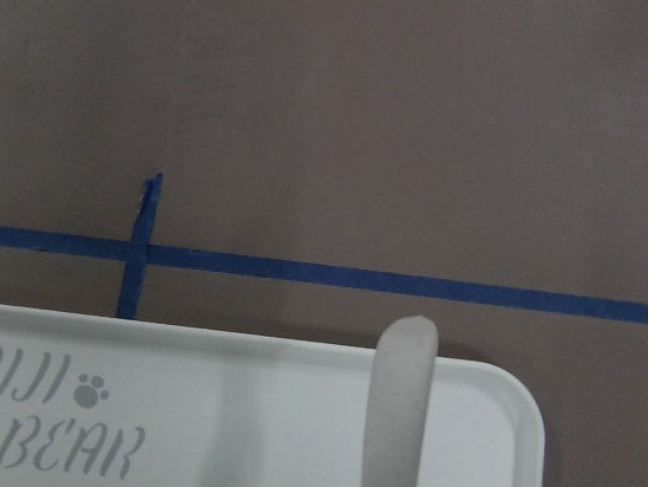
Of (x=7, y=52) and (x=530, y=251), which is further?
(x=7, y=52)

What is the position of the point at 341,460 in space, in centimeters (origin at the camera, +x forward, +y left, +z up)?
(25.3, -0.8, -10.1)

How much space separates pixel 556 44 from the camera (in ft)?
0.973

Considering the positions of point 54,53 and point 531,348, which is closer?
point 531,348

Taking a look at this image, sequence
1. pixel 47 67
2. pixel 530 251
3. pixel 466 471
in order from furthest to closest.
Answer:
pixel 47 67, pixel 530 251, pixel 466 471

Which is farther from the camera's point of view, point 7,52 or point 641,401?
point 7,52

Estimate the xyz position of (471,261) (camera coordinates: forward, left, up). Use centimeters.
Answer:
(27.3, -7.4, -0.9)

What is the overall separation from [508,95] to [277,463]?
0.220 metres

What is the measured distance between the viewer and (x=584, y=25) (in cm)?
29.9

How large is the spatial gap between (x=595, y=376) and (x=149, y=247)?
228 mm

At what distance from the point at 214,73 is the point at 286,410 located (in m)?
0.177

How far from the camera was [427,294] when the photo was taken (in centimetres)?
27.0

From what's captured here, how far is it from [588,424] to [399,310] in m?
0.105

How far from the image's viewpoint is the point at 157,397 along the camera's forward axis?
26.0cm

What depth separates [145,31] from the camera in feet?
0.984

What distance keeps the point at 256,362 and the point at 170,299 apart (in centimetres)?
5.3

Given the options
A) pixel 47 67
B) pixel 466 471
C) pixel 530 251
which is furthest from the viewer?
pixel 47 67

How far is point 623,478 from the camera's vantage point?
252 millimetres

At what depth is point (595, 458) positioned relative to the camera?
254 millimetres

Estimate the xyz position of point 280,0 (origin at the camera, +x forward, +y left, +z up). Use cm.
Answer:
(30.3, 2.4, 13.2)

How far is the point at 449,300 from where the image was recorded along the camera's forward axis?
10.62 inches

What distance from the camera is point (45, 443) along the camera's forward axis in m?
0.255

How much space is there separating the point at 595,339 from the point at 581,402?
0.031 meters
